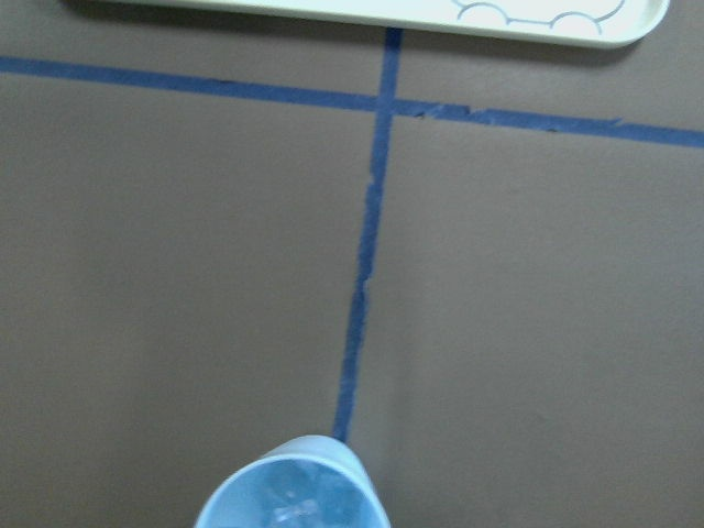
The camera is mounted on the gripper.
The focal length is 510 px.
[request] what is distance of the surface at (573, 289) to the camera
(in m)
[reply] 0.284 m.
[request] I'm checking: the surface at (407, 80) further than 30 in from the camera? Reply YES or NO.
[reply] NO.
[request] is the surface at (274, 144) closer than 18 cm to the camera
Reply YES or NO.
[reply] NO.
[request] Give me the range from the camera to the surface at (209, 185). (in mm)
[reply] 292 mm.
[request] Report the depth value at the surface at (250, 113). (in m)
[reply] 0.296 m.
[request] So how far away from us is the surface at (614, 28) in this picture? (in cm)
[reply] 29.7 cm.
